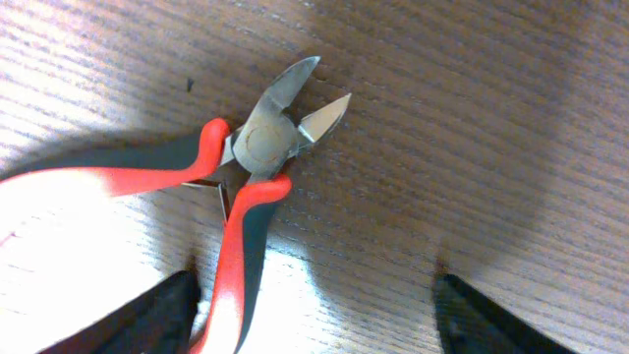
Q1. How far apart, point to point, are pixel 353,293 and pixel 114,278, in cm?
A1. Approximately 7.4cm

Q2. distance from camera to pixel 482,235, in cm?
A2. Approximately 9.3cm

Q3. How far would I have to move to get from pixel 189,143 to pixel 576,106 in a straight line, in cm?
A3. Approximately 10.0cm

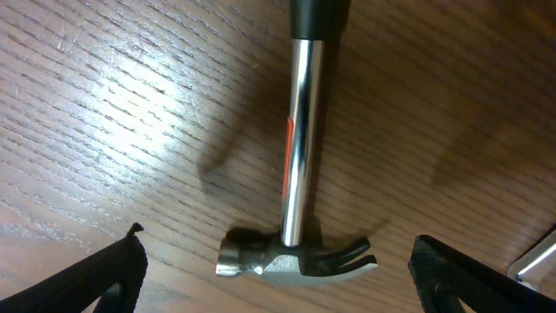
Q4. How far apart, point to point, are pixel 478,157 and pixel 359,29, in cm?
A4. Approximately 6.7cm

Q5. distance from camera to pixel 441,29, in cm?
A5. Approximately 8.6cm

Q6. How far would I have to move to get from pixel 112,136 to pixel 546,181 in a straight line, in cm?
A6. Approximately 17.1cm

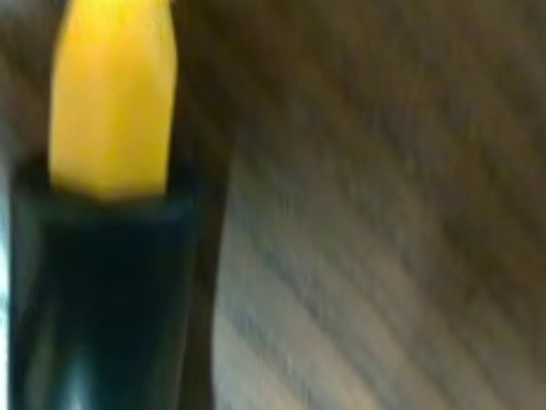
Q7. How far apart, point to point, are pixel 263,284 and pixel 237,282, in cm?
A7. Approximately 0.3cm

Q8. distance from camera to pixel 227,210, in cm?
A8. Approximately 8.7cm

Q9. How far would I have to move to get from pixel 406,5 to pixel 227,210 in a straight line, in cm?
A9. Approximately 2.9cm

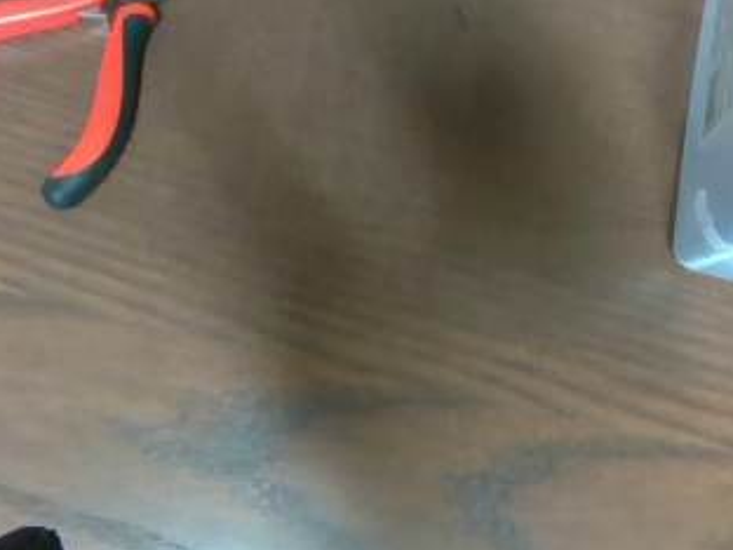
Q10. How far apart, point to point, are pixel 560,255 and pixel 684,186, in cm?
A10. Approximately 5.5cm

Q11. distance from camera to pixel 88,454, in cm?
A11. Approximately 27.1cm

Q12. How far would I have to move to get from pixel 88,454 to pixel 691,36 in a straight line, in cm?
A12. Approximately 28.7cm

